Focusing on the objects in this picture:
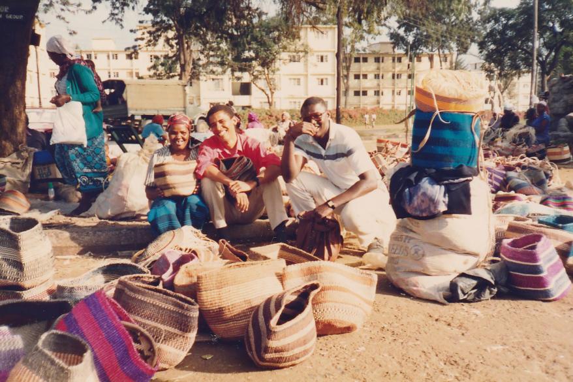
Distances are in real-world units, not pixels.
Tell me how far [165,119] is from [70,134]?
1381 cm

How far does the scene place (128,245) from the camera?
14.7 feet

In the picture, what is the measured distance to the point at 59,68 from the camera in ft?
17.0

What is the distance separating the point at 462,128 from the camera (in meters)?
3.05

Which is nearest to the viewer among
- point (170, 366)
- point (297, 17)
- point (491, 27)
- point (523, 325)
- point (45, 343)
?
point (45, 343)

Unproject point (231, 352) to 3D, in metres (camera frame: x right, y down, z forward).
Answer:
(-0.27, 0.78, 2.49)

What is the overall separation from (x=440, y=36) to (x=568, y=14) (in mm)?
14478

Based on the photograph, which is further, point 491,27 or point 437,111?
point 491,27

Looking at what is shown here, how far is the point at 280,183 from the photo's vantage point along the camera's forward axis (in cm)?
518

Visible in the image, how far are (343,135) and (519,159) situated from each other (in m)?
5.21

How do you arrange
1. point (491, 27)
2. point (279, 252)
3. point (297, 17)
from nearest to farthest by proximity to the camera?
point (279, 252) < point (297, 17) < point (491, 27)

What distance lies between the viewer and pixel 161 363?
2285mm

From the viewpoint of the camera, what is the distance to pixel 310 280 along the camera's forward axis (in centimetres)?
267

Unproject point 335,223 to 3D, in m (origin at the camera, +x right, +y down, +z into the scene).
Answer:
(0.35, 0.24, 3.73)

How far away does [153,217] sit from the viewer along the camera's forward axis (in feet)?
13.2

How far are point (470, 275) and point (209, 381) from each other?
170cm

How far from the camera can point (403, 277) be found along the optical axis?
128 inches

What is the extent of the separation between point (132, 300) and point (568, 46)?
3460 centimetres

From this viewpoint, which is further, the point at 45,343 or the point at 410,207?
the point at 410,207

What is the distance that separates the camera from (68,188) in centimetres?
685

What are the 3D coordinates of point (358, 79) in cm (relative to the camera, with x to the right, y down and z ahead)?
(894, -1376, 6400)

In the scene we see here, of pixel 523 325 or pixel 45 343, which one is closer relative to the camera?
pixel 45 343

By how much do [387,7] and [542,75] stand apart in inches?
1169
